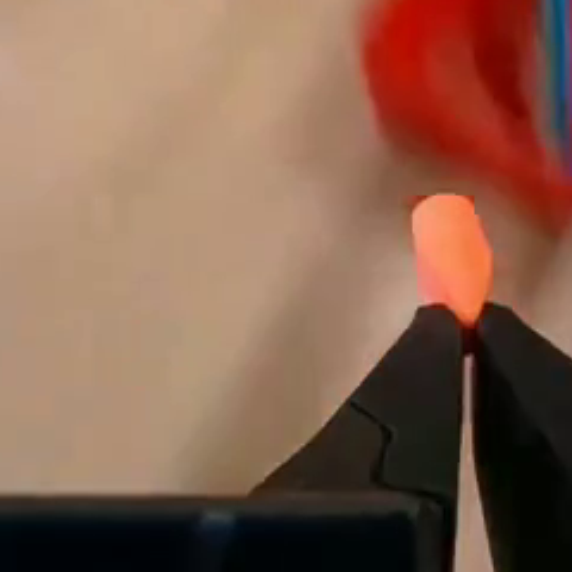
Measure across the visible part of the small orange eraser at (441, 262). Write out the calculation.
Actual size ~ 1.1 cm
Edges: (415, 265), (491, 257)
Apparent size = sqrt((491 - 415)**2 + (265 - 257)**2) = 76 px
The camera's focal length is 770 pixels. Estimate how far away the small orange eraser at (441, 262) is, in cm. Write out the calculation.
Distance from the camera = focal length * actual size / apparent size = 770 * 1.1 / 76 = 11.1 cm
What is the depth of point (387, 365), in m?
0.083
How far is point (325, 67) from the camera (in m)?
0.307
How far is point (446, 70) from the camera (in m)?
0.318
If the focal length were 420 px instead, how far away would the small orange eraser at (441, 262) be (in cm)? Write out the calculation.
Distance from the camera = focal length * actual size / apparent size = 420 * 1.1 / 76 = 6.1 cm
